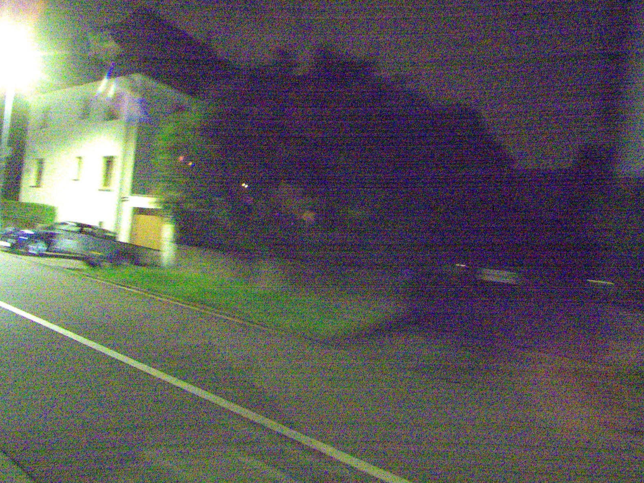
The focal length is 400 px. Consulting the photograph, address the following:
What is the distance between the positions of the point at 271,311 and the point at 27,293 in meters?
4.23

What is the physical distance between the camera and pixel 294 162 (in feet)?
29.4

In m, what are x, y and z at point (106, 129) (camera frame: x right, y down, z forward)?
(-9.44, -4.74, 17.94)

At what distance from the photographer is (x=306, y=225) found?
28.8 ft

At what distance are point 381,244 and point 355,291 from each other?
111cm

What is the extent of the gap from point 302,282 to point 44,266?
6831 mm

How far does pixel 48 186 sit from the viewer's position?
20.7 m

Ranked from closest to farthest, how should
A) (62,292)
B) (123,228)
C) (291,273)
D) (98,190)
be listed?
1. (62,292)
2. (291,273)
3. (123,228)
4. (98,190)

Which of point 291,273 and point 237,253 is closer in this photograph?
point 291,273

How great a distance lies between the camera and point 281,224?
933cm

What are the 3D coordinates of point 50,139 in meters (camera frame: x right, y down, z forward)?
(-13.77, -4.98, 20.88)

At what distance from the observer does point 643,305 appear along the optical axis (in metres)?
5.85

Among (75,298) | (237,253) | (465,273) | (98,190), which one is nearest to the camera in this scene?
(75,298)

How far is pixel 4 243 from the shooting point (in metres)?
12.6

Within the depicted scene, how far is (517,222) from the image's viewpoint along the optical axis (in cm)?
1951

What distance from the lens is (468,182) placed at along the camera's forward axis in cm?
943

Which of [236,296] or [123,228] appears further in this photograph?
[123,228]

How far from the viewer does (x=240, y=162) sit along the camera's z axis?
9.78m

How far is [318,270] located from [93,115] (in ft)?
50.6

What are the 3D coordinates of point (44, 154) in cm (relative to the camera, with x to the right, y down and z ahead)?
(-1420, -429, 2112)

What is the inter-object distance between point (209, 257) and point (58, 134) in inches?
586

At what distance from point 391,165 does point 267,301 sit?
4.24 meters

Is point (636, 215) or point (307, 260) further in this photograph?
point (307, 260)
